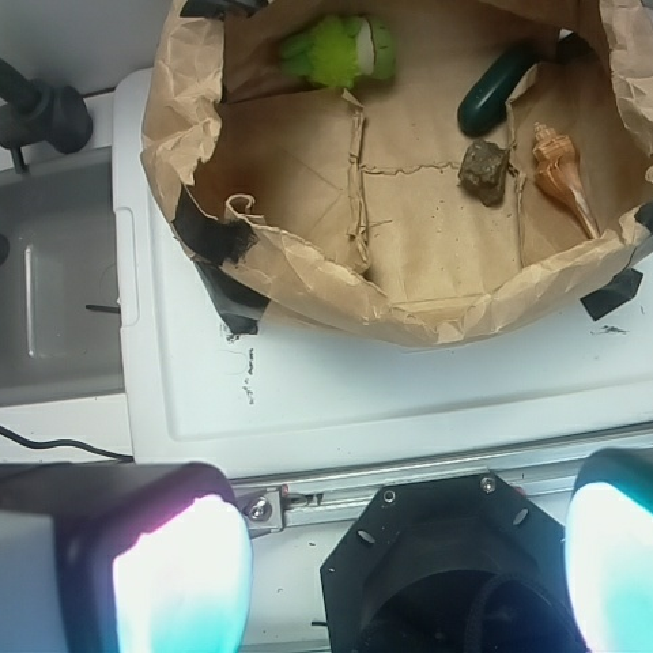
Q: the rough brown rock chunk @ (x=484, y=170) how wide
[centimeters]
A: approximately 2.8cm
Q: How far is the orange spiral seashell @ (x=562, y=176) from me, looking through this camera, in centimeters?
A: approximately 27.8cm
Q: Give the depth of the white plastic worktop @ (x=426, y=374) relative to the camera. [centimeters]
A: approximately 29.0cm
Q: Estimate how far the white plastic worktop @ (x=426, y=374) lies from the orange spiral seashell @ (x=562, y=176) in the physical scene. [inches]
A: approximately 6.0in
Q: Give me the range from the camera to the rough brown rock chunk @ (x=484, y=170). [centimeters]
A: approximately 27.3cm
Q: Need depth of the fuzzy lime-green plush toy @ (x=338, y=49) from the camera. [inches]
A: approximately 10.5in
